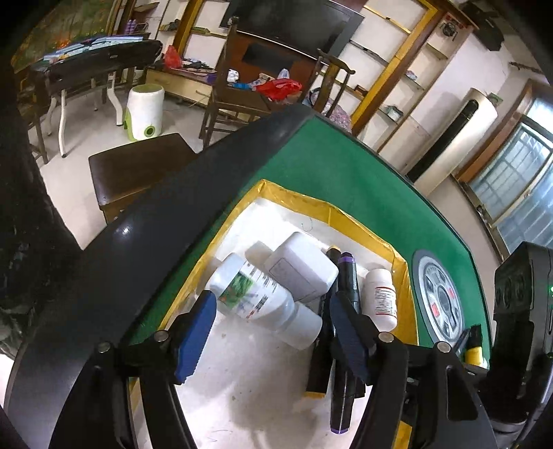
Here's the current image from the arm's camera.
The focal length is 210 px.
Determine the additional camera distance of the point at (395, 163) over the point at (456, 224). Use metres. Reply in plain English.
I'd say 0.64m.
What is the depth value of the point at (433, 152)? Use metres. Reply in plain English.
Its depth is about 1.39m.
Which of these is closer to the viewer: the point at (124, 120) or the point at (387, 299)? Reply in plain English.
That would be the point at (387, 299).
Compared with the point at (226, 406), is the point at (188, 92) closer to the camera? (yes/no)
no
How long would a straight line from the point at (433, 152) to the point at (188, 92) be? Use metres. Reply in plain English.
roughly 2.41m
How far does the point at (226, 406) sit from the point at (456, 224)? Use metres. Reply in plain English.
2.02m
